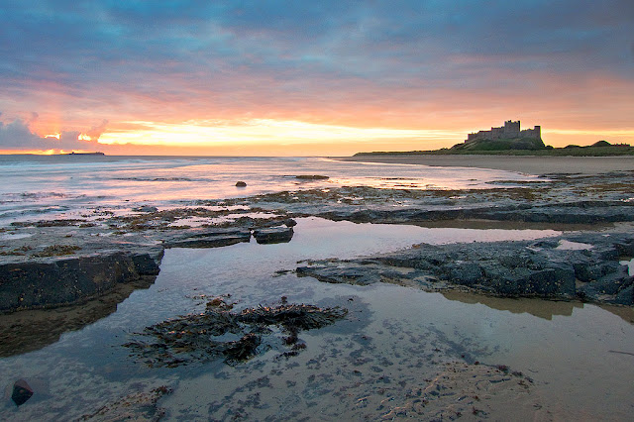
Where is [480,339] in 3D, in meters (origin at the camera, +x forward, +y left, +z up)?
(3.99, -1.71, -1.34)

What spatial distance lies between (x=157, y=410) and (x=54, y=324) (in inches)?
92.8

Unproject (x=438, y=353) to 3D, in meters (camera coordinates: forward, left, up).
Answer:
(3.73, -1.19, -1.39)

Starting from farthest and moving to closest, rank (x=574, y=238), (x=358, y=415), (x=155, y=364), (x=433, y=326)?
(x=574, y=238) > (x=433, y=326) > (x=155, y=364) > (x=358, y=415)

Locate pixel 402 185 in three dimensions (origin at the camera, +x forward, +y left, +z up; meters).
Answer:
(21.38, -4.79, 1.41)

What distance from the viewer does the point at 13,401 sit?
3076 millimetres

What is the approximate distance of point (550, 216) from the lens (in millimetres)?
9961

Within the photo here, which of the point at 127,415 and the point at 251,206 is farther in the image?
the point at 251,206

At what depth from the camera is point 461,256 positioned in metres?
6.12

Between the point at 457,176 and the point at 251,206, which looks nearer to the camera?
the point at 251,206

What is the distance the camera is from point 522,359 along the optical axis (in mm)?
3609

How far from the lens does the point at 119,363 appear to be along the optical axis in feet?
11.8

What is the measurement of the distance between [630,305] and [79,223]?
1172cm

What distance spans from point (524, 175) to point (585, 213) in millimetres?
19727

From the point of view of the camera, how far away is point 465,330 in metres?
4.18

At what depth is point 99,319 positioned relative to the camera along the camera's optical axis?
456 cm

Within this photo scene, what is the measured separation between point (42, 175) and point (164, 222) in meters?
31.1

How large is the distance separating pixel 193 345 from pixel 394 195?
13073mm

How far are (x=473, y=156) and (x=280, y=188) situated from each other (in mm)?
62067

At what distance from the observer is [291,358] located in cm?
365

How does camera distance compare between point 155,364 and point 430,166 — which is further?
point 430,166

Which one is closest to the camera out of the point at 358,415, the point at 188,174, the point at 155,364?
the point at 358,415

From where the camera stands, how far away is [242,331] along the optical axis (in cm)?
412
